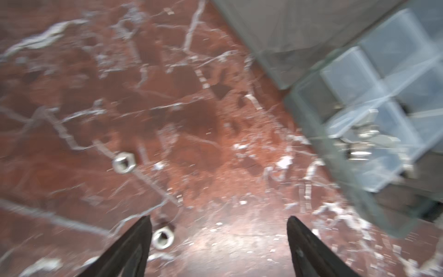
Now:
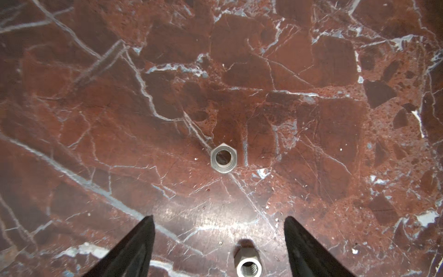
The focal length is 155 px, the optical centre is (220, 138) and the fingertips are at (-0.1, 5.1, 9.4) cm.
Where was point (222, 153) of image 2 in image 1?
[123, 159]
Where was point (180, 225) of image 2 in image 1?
[109, 222]
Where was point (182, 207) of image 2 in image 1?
[107, 208]
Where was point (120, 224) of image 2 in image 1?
[64, 235]
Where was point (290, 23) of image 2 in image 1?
[150, 65]
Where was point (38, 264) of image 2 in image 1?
out of view
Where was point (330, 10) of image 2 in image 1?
[173, 51]
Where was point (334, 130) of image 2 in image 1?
[199, 122]
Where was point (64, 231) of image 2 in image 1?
[20, 255]
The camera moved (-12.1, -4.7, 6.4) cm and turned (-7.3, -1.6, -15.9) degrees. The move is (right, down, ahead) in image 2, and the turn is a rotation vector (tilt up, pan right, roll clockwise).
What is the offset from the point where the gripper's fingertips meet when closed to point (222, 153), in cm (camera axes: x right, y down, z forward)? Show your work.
Match in image 1: (123, 159)
Lens distortion: small
Without the rotation = (123, 159) rotated by (7.3, 1.6, 15.9) degrees = (129, 113)
Disparity in x = 129 - 222 = -93 px
Pixels from centre = 129 - 220 = -91 px
Depth = (focal length * move right - pixels from centre * move ahead) / disparity = (155 * (-12.1) - (-91) * 6.4) / (-93) = (-1875.5 - (-582.4)) / (-93) = -1293.1 / (-93) = 13.9 cm
Right of the camera = (x - centre x) * depth / focal length = (222 - 220) * 13.9 / 155 = 0.2 cm
Down from the camera = (y - centre y) * depth / focal length = (153 - 138) * 13.9 / 155 = 1.3 cm
Offset = (right, down, depth) - fingertips = (0.2, 1.3, 13.9) - (-0.1, 5.1, 9.4) = (0.3, -3.8, 4.5) cm
Would closing now pinch that exact spot? no
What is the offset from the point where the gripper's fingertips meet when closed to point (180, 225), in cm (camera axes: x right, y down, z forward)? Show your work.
Match in image 1: (109, 222)
Lens distortion: small
Without the rotation = (109, 222) rotated by (7.3, 1.6, 15.9) degrees = (105, 167)
Disparity in x = 105 - 180 = -75 px
Pixels from centre = 105 - 220 = -115 px
Depth = (focal length * move right - pixels from centre * move ahead) / disparity = (155 * (-12.1) - (-115) * 6.4) / (-75) = (-1875.5 - (-736)) / (-75) = -1139.5 / (-75) = 15.2 cm
Right of the camera: about -3.9 cm
Down from the camera: about 8.0 cm
Offset = (right, down, depth) - fingertips = (-3.9, 8.0, 15.2) - (-0.1, 5.1, 9.4) = (-3.8, 2.9, 5.8) cm
Would closing now pinch that exact spot? no
